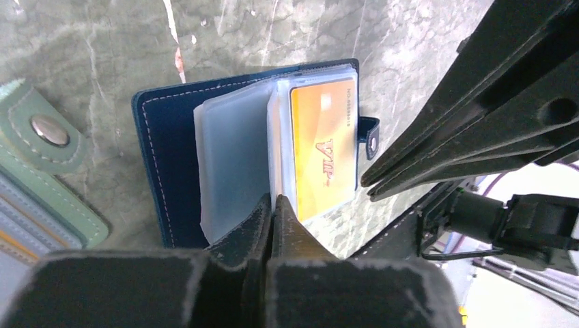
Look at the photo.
- Locate the orange card in 3D relative to the camera. Output x, y, z in m, where the axes are x right, y down, z forward.
= 0.022, -0.038, 0.179
